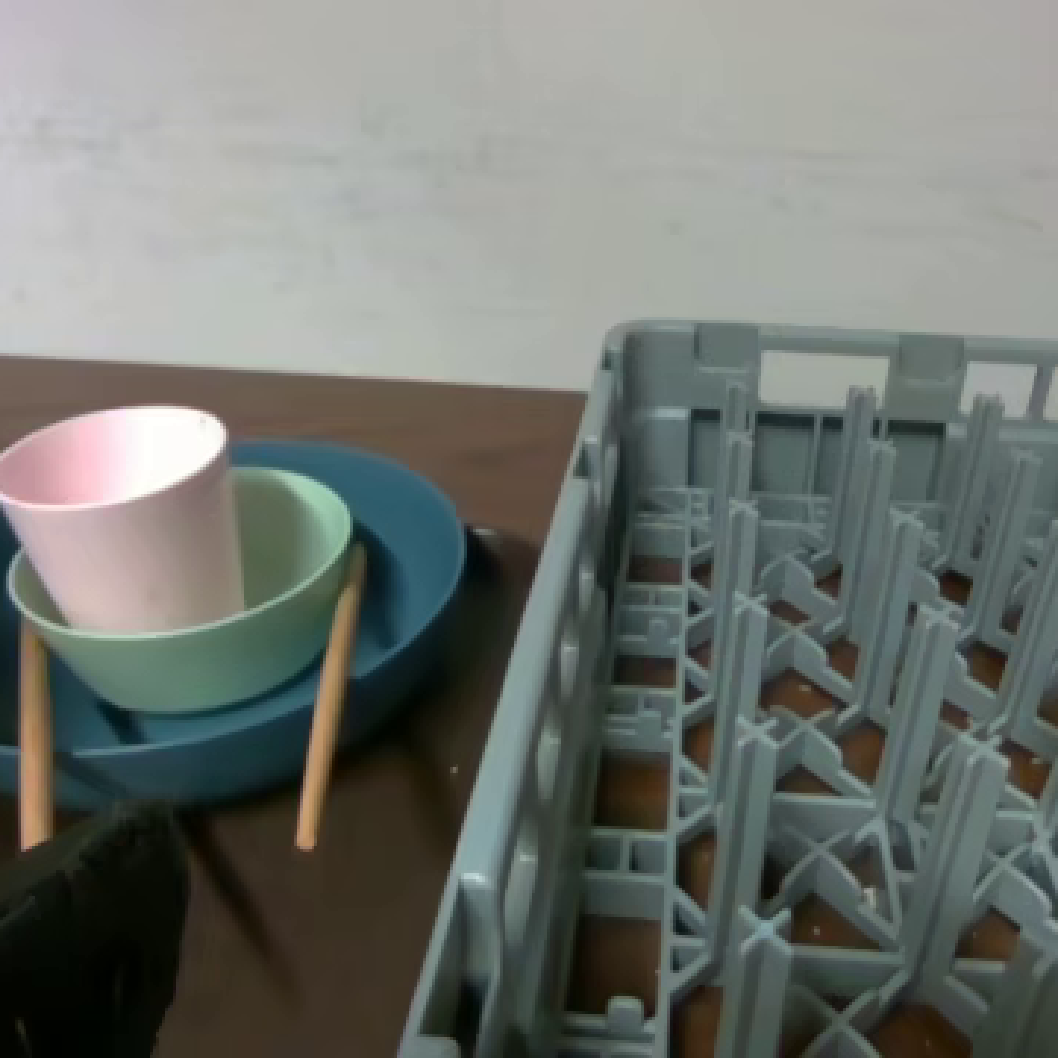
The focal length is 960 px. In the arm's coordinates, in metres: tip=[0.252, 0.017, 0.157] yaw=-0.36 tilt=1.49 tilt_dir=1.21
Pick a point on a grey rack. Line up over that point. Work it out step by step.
Grey rack: at (927, 615)
Going straight down, the gripper lands: below the picture
Offset right in the picture ≈ 0.081 m
Offset up in the picture ≈ 0.154 m
Picture right, in the arm's axes = (cos(yaw), sin(yaw)) = (cos(-0.36), sin(-0.36)) = (0.936, -0.352)
Picture up, in the arm's axes = (-sin(yaw), cos(yaw)) = (0.352, 0.936)
Move = offset right * picture right + offset up * picture up = 0.081 * (0.936, -0.352) + 0.154 * (0.352, 0.936) = (0.130, 0.116) m
New position = tip + move = (0.252, 0.017) + (0.130, 0.116) = (0.382, 0.133) m
Length of the move = sqrt(0.130^2 + 0.116^2) = 0.174 m
Lined up before moving (within 0.02 m)? 0.174 >= 0.02, so no
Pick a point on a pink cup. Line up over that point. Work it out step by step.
Pink cup: at (86, 527)
Going straight down, the gripper lands: below the picture
Offset right in the picture ≈ -0.172 m
Offset up in the picture ≈ 0.191 m
Picture right, in the arm's axes = (cos(yaw), sin(yaw)) = (cos(-0.36), sin(-0.36)) = (0.936, -0.352)
Picture up, in the arm's axes = (-sin(yaw), cos(yaw)) = (0.352, 0.936)
Move = offset right * picture right + offset up * picture up = -0.172 * (0.936, -0.352) + 0.191 * (0.352, 0.936) = (-0.094, 0.239) m
New position = tip + move = (0.252, 0.017) + (-0.094, 0.239) = (0.158, 0.256) m
Length of the move = sqrt((-0.094)^2 + 0.239^2) = 0.257 m
Lined up before moving (within 0.02 m)? 0.257 >= 0.02, so no
